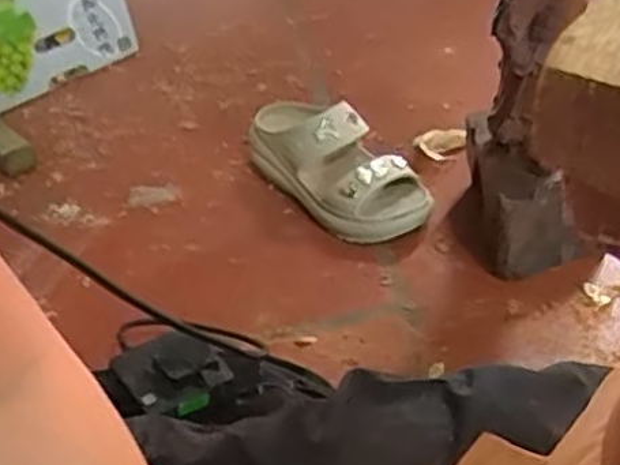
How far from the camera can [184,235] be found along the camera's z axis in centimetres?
95.0

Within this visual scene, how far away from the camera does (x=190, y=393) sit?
0.654 meters

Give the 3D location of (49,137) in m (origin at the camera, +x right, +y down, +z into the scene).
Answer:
(-0.331, -0.120, 1.151)

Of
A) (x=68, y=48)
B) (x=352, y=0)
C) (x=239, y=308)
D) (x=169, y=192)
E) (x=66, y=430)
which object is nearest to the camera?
(x=66, y=430)

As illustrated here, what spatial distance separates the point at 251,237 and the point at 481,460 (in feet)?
2.239

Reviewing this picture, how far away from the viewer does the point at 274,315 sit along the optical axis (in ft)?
2.769

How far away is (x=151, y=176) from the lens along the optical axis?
3.430 ft

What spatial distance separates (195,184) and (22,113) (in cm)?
33.0

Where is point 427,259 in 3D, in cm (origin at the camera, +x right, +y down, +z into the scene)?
(12.2, 2.8, 86.8)

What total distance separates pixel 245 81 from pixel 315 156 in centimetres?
30.6

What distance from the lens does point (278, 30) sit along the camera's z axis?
134.8 centimetres

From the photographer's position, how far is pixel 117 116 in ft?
3.835

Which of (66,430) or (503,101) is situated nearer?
(66,430)

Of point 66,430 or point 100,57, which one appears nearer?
point 66,430

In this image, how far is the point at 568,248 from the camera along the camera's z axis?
82.7 centimetres

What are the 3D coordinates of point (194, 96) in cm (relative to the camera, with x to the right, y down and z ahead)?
(-15.1, -17.9, 117.2)

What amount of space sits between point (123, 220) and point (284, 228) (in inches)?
7.50

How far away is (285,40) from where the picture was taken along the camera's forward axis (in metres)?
1.314

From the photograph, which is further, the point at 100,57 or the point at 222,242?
the point at 100,57

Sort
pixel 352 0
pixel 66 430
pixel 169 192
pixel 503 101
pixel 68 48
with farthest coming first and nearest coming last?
pixel 352 0 → pixel 68 48 → pixel 169 192 → pixel 503 101 → pixel 66 430

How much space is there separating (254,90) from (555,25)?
1.730 feet

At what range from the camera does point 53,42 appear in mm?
1216

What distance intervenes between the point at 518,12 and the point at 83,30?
0.728 m
